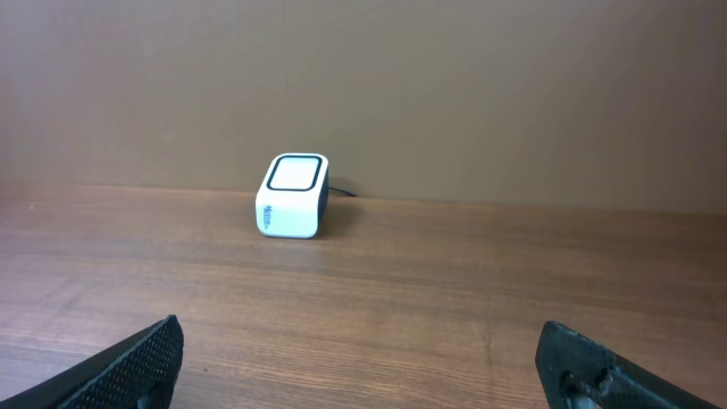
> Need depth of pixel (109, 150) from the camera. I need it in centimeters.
70.1 centimeters
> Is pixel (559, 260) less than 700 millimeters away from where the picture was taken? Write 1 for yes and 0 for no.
1
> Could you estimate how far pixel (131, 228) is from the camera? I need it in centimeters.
56.2 centimeters
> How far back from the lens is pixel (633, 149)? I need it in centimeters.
54.6 centimeters
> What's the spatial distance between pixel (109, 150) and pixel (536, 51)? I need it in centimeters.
76.0 centimeters
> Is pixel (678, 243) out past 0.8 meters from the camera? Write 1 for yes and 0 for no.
0
